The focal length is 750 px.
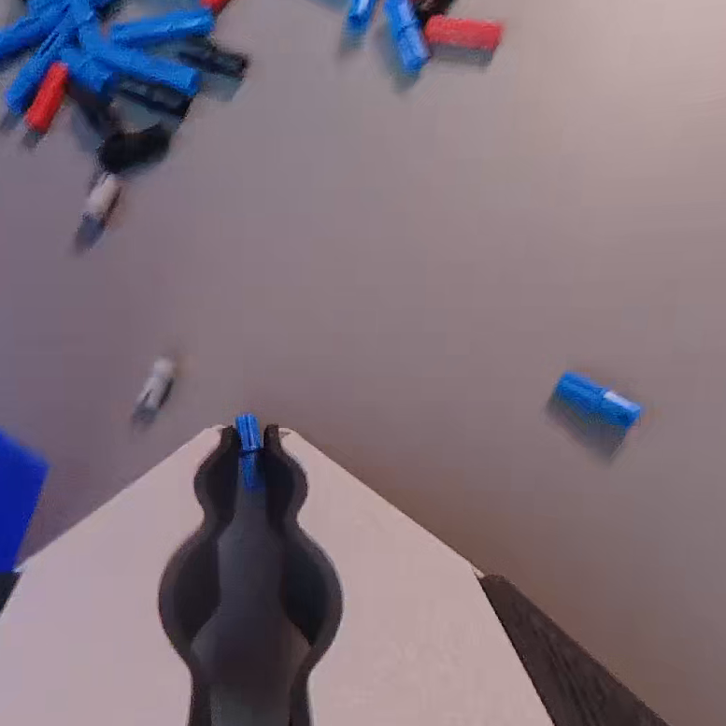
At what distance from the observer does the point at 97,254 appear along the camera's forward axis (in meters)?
0.170

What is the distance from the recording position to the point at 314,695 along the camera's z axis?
0.074 m

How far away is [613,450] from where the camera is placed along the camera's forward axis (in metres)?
0.154

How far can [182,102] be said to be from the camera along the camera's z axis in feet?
0.580

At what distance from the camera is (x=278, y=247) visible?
16.9 cm

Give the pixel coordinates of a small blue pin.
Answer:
[249, 452]

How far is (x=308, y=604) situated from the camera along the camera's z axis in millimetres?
101

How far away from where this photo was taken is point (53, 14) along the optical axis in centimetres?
18.3

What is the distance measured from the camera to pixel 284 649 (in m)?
0.142
